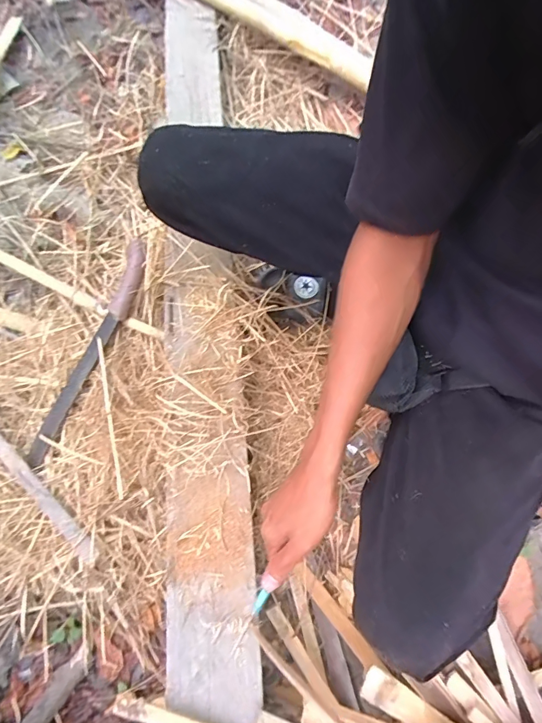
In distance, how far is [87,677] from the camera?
2.125 feet

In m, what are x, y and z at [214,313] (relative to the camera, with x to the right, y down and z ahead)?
(-0.083, -0.070, 0.608)

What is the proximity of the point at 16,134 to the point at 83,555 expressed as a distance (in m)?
0.815

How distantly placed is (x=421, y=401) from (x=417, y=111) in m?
0.313

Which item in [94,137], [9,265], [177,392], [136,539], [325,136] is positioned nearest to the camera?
[325,136]

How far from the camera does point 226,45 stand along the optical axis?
79.3 cm

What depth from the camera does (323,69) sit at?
0.868 m

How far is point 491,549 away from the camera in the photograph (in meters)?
0.378

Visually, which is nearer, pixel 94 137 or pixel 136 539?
pixel 136 539

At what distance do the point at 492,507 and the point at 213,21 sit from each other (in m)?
0.946

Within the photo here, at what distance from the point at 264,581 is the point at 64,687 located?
1.574 ft

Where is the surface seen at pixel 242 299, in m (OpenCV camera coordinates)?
(-0.045, -0.095, 0.642)

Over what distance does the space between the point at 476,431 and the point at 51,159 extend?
36.02 inches

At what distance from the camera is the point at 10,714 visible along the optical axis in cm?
63.2

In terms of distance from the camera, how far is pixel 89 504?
2.018 feet

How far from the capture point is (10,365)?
71.6cm

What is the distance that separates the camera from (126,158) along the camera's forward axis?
0.817 meters

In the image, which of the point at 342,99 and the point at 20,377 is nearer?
the point at 20,377

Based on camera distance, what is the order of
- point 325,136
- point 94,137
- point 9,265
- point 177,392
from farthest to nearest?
point 94,137 → point 9,265 → point 177,392 → point 325,136

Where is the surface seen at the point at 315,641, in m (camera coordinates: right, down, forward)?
(0.069, 0.437, 0.648)

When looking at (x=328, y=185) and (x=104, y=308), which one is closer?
(x=328, y=185)

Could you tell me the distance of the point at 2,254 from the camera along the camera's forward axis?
77.5 centimetres

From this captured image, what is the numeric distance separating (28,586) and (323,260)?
2.121 feet
